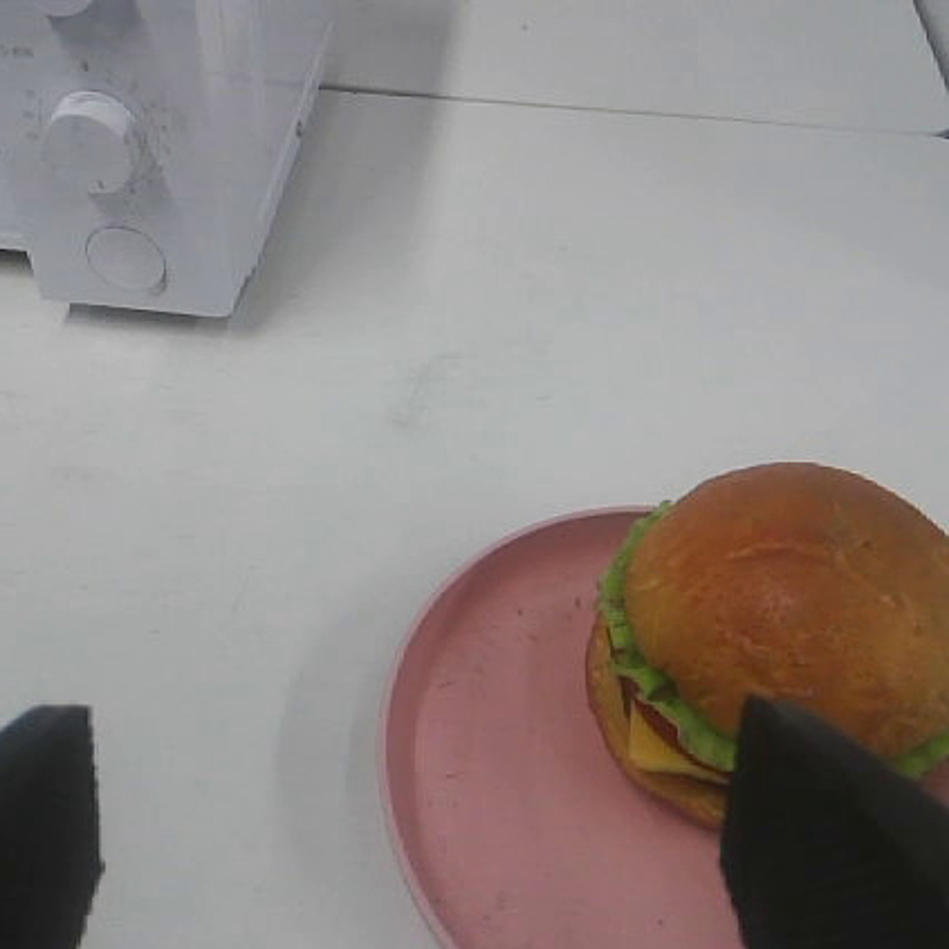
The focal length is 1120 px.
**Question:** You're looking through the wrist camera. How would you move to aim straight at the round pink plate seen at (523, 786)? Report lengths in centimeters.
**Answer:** 4.3 to the right, then 15.8 down

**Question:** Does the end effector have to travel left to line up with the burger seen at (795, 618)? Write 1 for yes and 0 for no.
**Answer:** 0

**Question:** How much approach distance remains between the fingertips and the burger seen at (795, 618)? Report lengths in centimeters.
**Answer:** 17.9

